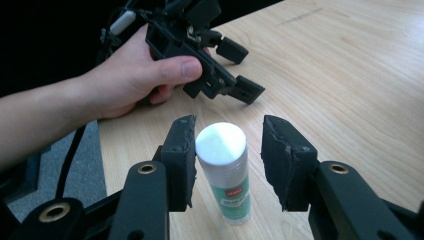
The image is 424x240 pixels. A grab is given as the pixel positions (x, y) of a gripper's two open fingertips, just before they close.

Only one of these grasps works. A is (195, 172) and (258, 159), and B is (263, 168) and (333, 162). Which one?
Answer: A

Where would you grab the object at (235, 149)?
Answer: [[189, 181], [266, 163]]

